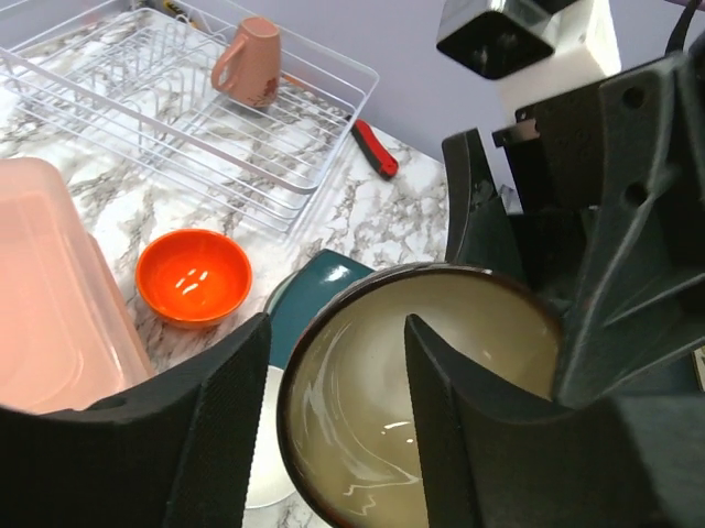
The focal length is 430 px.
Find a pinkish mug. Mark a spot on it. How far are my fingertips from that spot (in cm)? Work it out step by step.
Where the fingertips would meet: at (336, 323), depth: about 14.9 cm
Pinkish mug: at (246, 72), depth: about 61.0 cm
Ahead = object depth - fingertip depth = 61.0 - 14.9 = 46.1 cm
Right of the fingertips: about -14.9 cm
Down from the fingertips: about -30.0 cm
Straight-line distance = sqrt(ahead^2 + right^2 + down^2) = sqrt(46.1^2 + (-14.9)^2 + (-30.0)^2) = 57.0 cm
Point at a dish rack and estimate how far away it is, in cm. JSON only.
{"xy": [116, 74], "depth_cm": 64.3}
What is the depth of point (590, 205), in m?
0.190
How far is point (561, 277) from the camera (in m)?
0.220
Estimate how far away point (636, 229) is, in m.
0.145
